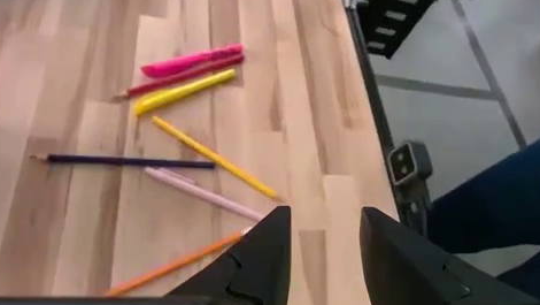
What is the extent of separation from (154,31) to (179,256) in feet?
0.967

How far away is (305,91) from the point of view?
51.5 centimetres

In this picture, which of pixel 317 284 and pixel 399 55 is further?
pixel 399 55

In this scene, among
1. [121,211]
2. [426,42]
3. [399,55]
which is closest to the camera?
[121,211]

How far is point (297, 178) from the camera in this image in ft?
1.454

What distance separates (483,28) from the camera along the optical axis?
2.443 m

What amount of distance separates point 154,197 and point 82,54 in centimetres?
19.8

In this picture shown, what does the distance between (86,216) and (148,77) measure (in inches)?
7.12

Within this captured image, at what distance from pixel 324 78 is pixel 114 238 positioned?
1.130 feet

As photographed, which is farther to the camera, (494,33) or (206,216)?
(494,33)

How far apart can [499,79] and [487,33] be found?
0.433 metres

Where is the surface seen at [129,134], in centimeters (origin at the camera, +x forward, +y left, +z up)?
(41.6, 15.2, 2.0)

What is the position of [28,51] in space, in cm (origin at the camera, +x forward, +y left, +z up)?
(43.3, 26.7, 11.2)

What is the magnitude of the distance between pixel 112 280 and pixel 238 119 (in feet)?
0.732

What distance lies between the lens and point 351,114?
517mm

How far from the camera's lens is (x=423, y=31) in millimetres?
2206

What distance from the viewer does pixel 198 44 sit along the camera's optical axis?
50.6 centimetres

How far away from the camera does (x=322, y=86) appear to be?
529 mm

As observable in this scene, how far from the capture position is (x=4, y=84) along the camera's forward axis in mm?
406

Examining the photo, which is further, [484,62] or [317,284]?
[484,62]

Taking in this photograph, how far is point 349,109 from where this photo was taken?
0.521m

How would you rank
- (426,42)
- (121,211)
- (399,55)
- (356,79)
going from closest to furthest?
(121,211), (356,79), (399,55), (426,42)

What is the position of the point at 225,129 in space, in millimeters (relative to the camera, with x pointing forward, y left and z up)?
(451, 52, 27)
